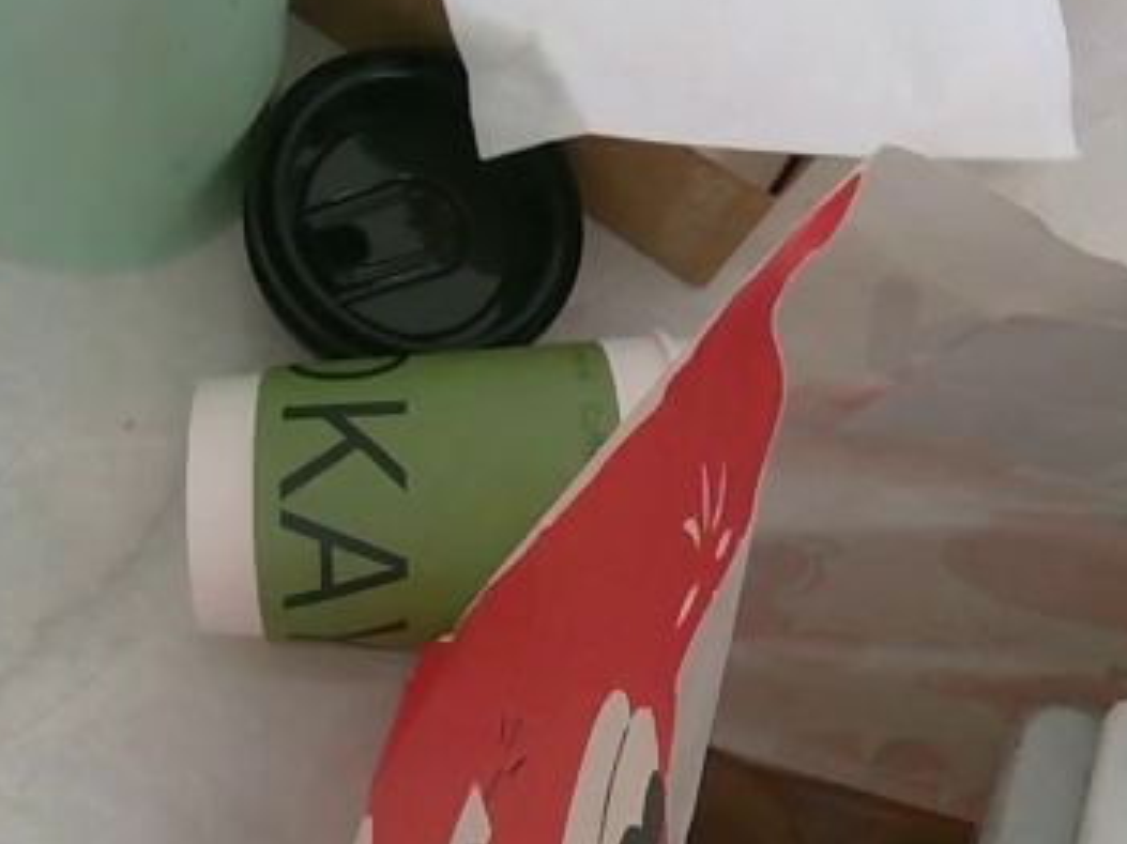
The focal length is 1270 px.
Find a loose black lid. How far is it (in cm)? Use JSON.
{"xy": [412, 203], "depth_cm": 34.6}
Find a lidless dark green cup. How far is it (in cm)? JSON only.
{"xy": [412, 489], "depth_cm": 27.5}
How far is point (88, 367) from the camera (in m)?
0.330
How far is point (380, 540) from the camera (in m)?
0.274
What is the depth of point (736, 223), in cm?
35.5
